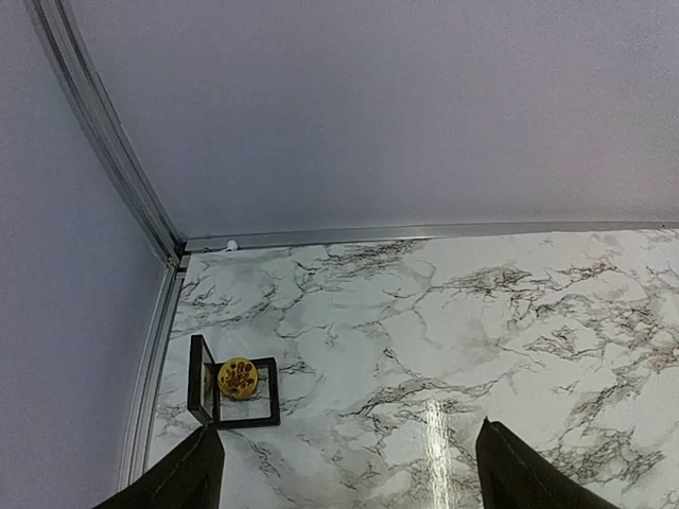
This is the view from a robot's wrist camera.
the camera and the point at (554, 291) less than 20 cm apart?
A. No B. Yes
A.
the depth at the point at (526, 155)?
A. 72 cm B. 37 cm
B.
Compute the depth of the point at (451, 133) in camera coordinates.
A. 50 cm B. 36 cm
B.
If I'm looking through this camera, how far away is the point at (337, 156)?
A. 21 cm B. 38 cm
B.
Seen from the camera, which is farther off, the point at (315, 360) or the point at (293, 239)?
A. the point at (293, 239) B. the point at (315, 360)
A.
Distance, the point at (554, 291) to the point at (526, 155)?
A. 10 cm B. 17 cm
B.
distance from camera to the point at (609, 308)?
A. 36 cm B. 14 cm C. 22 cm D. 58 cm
A.
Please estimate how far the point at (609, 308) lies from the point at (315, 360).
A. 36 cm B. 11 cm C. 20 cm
A.
